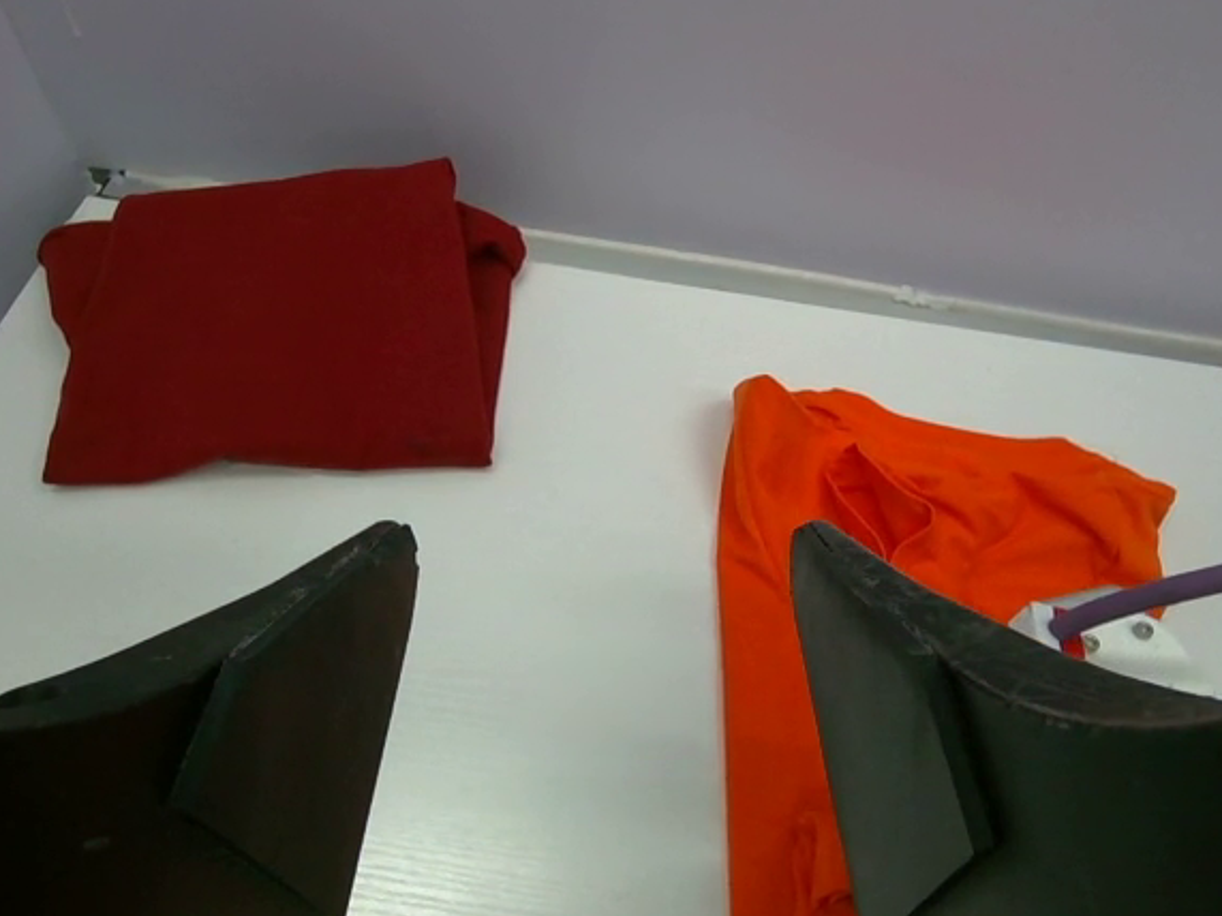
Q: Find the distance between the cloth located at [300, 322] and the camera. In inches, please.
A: 19.6 in
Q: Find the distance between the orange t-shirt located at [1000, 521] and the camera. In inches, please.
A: 19.9 in
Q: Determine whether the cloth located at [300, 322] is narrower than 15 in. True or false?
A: True
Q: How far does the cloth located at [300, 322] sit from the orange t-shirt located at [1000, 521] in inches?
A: 17.3 in
